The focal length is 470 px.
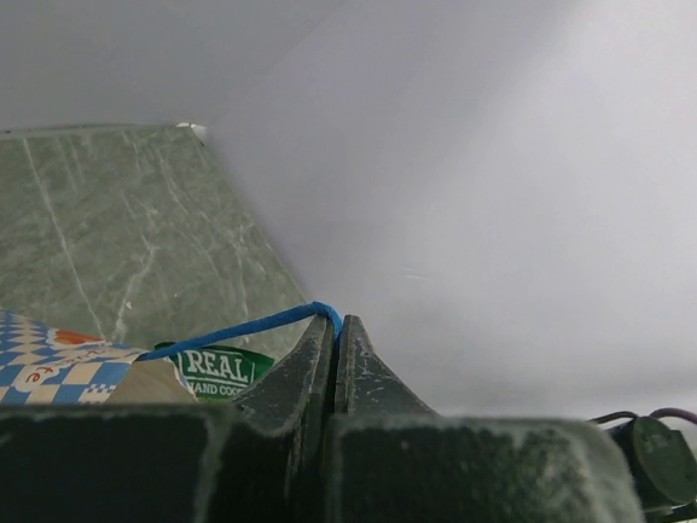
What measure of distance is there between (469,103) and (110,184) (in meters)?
0.561

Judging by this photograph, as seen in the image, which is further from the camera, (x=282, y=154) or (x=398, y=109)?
(x=282, y=154)

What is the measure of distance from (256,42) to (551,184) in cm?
52.0

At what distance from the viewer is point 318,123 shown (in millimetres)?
857

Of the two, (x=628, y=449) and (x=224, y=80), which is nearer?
(x=628, y=449)

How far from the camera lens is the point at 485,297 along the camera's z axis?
2.792 feet

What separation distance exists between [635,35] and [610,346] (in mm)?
492

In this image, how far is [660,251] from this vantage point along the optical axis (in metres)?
0.730

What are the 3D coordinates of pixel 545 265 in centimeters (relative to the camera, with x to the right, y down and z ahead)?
(33.6, 0.6, 79.6)

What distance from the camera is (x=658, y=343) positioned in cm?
77.5

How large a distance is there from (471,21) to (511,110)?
5.87 inches

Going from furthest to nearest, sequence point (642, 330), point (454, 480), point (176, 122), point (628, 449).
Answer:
point (176, 122) → point (642, 330) → point (628, 449) → point (454, 480)

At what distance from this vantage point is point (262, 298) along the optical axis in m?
0.827

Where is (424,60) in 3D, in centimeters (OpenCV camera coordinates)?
(12.3, -32.5, 76.2)

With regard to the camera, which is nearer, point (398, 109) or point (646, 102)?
point (646, 102)

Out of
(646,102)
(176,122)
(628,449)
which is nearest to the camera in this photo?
(628,449)

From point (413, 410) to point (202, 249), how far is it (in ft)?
2.424

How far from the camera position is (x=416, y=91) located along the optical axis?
781 mm

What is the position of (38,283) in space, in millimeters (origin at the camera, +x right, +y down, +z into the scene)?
(-350, 24, 538)

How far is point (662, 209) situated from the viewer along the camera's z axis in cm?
71.0

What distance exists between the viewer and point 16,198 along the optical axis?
1.857 feet

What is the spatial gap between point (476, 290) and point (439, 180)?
210 mm

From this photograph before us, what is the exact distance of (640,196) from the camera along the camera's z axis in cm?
71.5
